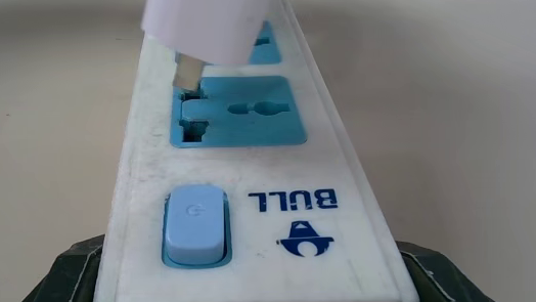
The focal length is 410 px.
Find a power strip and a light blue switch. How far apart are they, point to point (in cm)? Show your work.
Power strip: at (253, 264), depth ≈ 6.9 cm
Light blue switch: at (194, 234), depth ≈ 7.0 cm
Gap across the image ≈ 1.1 cm
Depth gap = 7.0 - 6.9 = 0.1 cm
Straight-line distance = sqrt(gap across the image^2 + depth gap^2) = sqrt(1.1^2 + 0.1^2) = 1.1 cm
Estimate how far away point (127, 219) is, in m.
0.077
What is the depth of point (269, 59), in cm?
12.0
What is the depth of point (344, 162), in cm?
8.7
